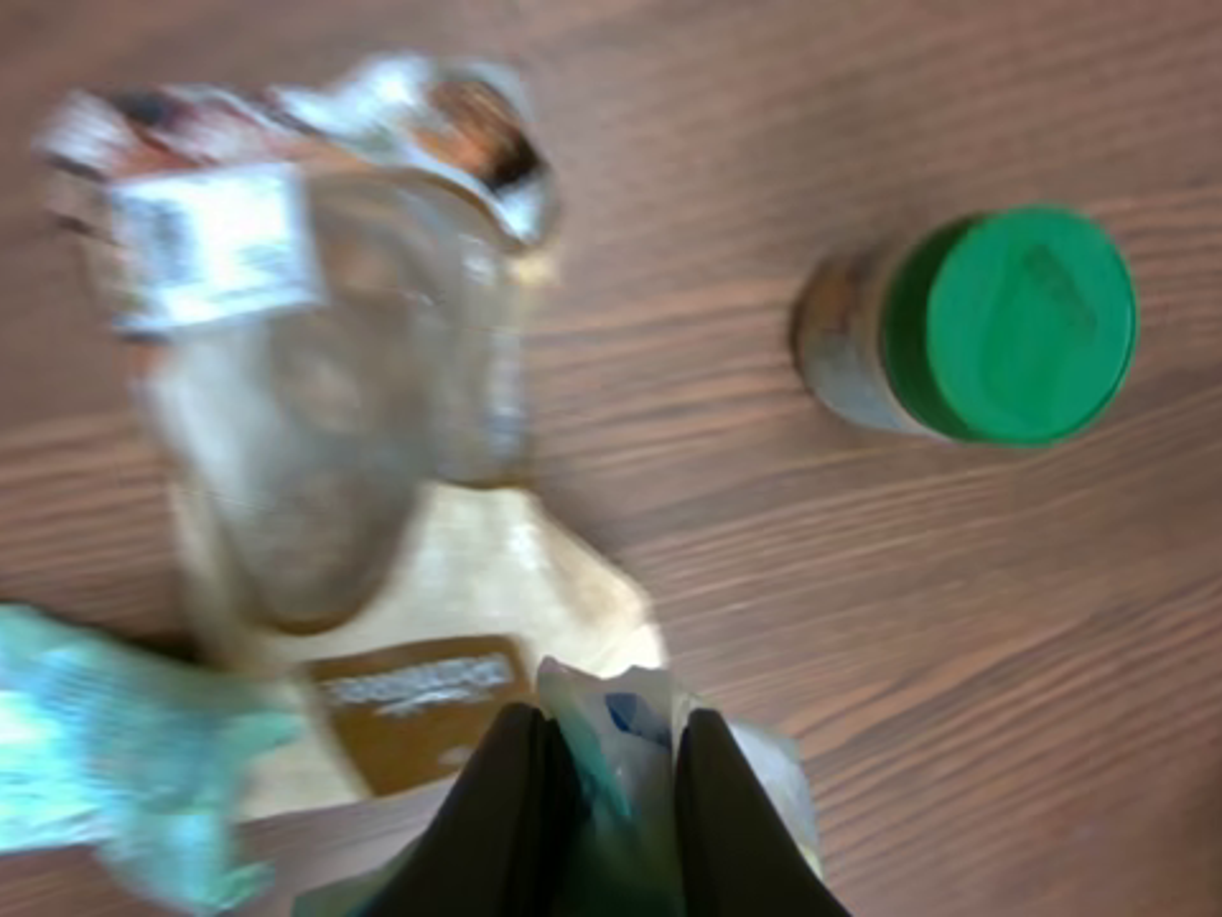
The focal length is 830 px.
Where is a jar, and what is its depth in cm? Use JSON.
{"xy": [966, 332], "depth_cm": 22.0}
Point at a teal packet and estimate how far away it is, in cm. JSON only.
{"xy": [82, 742], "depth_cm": 23.7}
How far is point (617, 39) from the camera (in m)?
0.275
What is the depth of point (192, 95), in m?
0.230
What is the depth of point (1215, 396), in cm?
33.9
